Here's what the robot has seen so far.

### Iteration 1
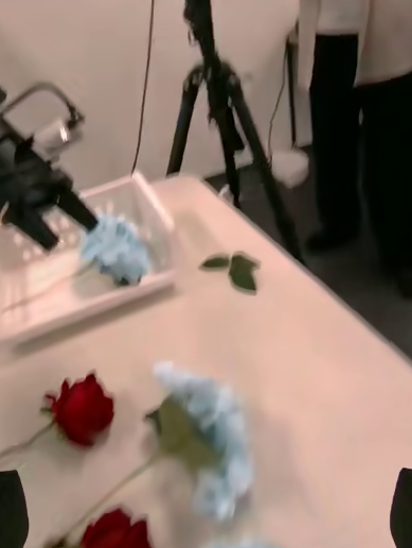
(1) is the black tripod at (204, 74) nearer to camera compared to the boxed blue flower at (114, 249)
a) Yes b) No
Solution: b
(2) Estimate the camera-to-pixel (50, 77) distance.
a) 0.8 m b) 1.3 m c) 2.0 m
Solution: c

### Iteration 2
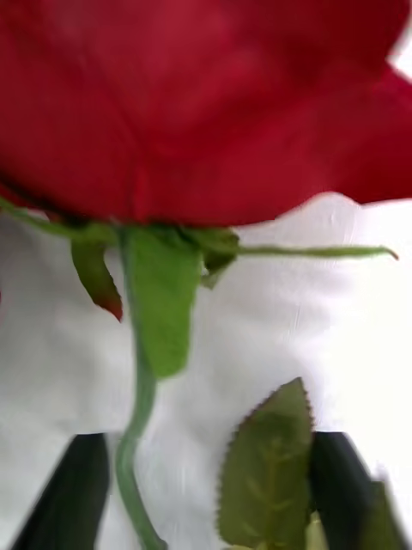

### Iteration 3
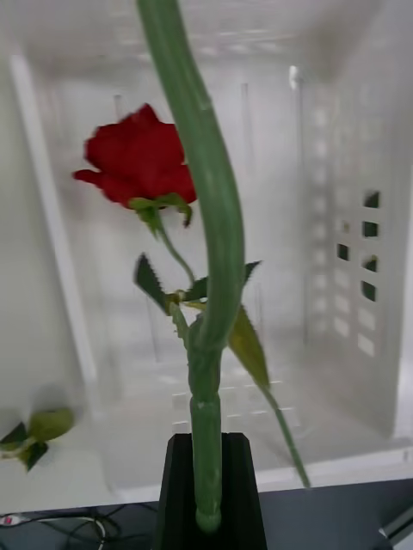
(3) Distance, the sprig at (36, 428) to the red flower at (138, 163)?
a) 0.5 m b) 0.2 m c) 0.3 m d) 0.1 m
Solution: c
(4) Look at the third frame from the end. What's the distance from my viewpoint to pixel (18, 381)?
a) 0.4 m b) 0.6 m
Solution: b
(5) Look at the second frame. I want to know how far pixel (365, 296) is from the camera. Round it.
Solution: 0.1 m.
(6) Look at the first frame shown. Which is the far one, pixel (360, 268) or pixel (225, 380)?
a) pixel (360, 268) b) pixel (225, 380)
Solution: a
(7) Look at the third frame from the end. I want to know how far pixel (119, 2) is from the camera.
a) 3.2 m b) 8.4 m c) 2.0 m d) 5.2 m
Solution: c
